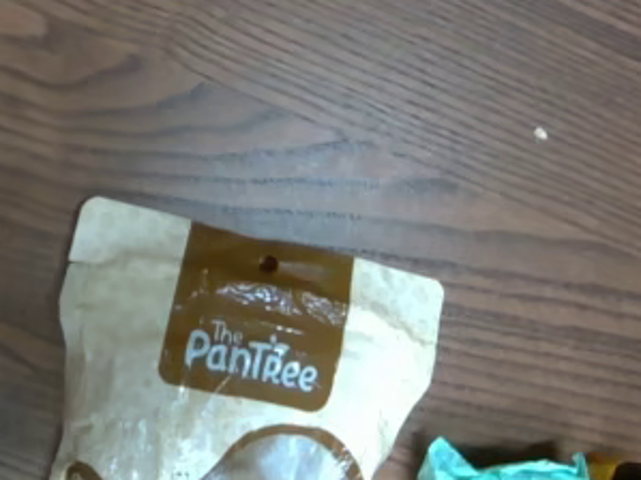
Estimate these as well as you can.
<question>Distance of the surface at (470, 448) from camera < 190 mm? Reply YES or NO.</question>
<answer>NO</answer>
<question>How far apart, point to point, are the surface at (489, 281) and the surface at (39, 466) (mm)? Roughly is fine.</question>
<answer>212</answer>
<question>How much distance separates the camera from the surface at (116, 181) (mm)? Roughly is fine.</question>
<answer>280</answer>
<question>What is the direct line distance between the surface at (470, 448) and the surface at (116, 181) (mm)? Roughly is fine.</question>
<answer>199</answer>
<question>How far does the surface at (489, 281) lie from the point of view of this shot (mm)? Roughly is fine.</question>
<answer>325</answer>
